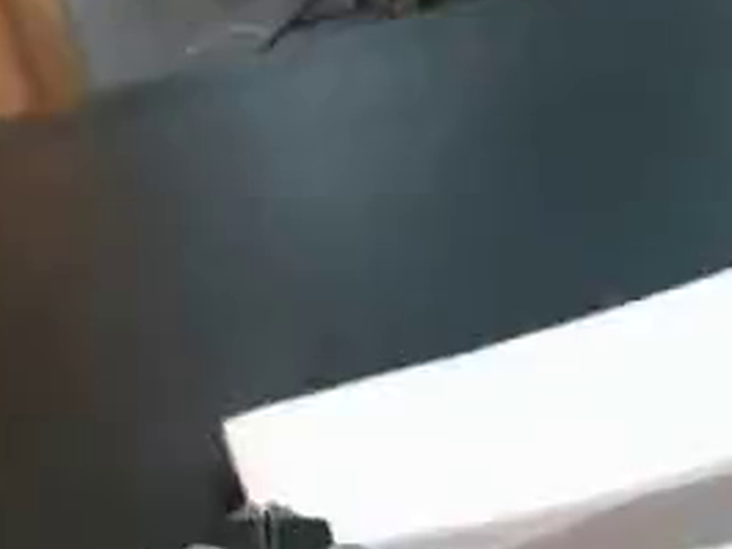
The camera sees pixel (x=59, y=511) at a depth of 12.2 inches.
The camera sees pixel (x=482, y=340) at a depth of 14.4 inches.
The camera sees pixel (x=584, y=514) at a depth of 11.3 inches.
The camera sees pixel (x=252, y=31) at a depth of 113.3 inches.
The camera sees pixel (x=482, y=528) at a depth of 10.9 inches.
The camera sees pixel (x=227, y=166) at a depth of 19.4 inches.
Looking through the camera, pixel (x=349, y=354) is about 14.4 inches away.
